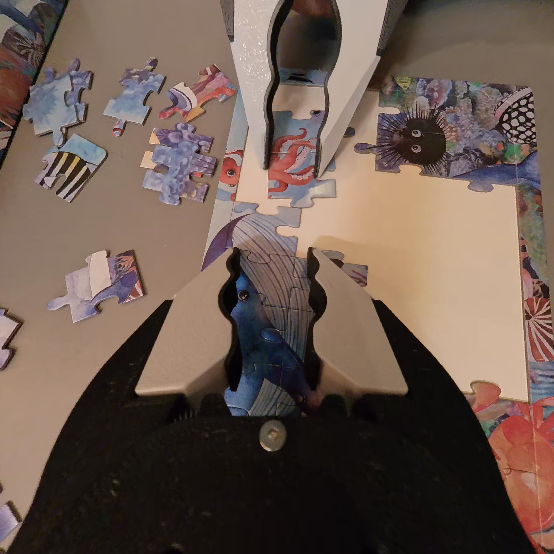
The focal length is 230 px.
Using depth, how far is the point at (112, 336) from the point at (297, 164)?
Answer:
The actual distance between the point at (112, 336) and the point at (297, 164) is close to 169 millimeters.
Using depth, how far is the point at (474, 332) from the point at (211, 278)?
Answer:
The actual distance between the point at (474, 332) and the point at (211, 278) is close to 156 millimeters.
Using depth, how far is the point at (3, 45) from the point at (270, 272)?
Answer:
The actual distance between the point at (3, 45) and the point at (270, 272) is close to 258 millimeters.
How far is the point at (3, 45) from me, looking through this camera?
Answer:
The camera is separated from the point at (3, 45) by 170 millimeters.
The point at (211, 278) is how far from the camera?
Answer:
As far as I can tell, the point at (211, 278) is 106 millimeters from the camera.
